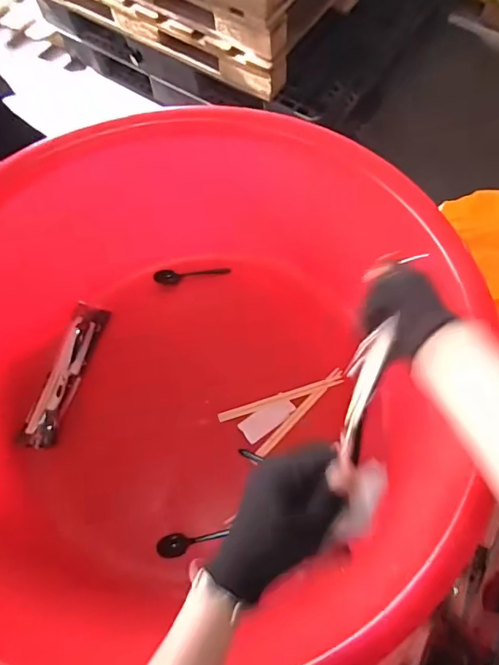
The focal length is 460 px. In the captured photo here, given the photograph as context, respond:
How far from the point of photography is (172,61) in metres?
1.82

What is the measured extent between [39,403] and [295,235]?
0.50m

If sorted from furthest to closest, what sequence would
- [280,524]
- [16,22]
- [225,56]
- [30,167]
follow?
[16,22] → [225,56] → [30,167] → [280,524]

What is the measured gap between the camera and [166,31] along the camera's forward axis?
164.8 centimetres

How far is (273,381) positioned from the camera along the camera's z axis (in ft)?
2.73

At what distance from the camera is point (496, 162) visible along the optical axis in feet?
7.64

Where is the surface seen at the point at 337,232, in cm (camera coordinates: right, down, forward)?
(15.6, -17.2, 81.5)

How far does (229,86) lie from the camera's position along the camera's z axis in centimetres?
167.9

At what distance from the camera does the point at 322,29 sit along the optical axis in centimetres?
167.8

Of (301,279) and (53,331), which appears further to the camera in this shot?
(301,279)

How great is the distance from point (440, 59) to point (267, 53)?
1.31m

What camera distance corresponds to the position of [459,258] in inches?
20.69

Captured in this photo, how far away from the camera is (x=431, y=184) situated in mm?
2580

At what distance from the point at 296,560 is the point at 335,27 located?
189.9 cm

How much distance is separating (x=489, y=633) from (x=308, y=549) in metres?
0.48

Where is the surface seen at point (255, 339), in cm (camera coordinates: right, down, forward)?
(1.2, 1.5, 83.9)

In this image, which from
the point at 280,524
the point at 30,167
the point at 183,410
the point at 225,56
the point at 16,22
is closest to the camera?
the point at 280,524

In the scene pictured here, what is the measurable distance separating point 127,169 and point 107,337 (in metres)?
0.26

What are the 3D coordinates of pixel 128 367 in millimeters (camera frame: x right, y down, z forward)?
(-193, 60, 756)

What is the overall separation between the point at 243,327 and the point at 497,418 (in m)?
0.56

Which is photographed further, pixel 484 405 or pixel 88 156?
pixel 88 156

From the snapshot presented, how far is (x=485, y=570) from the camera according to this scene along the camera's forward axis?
62.3cm

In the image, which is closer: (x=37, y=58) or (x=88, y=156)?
(x=88, y=156)
